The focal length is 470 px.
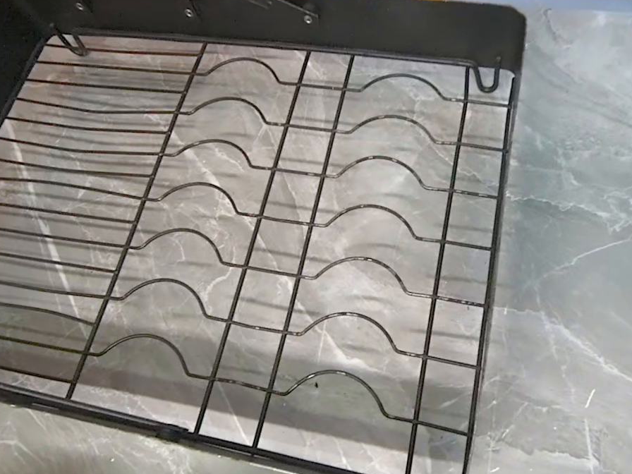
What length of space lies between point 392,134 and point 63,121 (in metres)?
0.282

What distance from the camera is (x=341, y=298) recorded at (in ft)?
1.060

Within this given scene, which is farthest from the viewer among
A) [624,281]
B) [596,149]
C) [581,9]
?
[581,9]

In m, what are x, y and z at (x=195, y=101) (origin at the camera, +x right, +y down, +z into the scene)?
(-0.092, -0.102, 0.423)

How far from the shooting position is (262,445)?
11.87 inches

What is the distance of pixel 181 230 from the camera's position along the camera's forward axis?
1.227ft

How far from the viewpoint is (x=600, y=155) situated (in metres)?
0.315

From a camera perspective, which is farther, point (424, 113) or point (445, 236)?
point (424, 113)

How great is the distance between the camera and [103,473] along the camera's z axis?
1.066ft

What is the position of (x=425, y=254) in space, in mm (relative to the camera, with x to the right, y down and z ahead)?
(76, 11, 318)

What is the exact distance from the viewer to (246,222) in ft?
1.199

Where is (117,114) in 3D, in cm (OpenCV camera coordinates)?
(-15.8, -9.3, 44.2)

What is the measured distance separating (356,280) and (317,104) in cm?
13.7

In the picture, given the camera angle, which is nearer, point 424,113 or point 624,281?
point 624,281

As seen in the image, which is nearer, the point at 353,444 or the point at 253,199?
the point at 353,444

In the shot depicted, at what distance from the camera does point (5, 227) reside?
1.400 feet

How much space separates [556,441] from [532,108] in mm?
225

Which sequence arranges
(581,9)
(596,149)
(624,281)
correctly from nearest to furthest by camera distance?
1. (624,281)
2. (596,149)
3. (581,9)

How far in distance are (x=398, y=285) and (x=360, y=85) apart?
0.151 metres

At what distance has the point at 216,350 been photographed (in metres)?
0.334

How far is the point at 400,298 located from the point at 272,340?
0.090m

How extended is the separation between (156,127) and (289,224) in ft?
0.490

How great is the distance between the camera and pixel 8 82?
446mm
